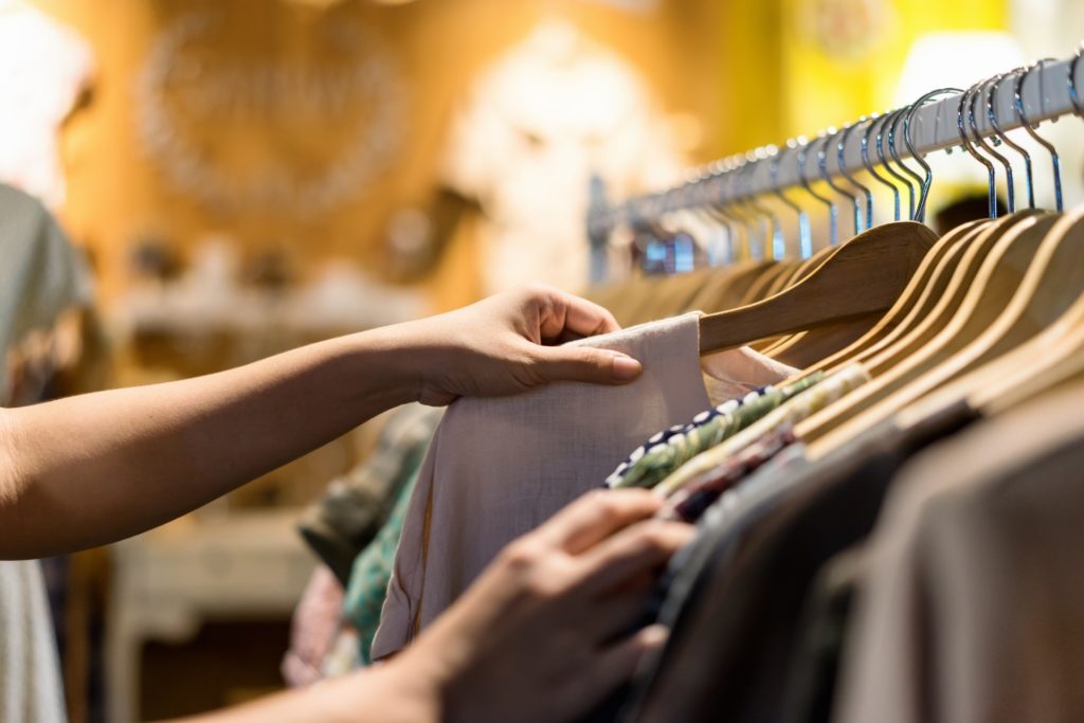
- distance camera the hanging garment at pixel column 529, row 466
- 112.2 centimeters.
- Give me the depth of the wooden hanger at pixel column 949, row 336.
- 103.0 centimeters.
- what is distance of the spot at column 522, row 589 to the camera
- 86.8 centimeters.
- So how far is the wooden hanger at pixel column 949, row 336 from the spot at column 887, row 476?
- 20.0 centimeters.
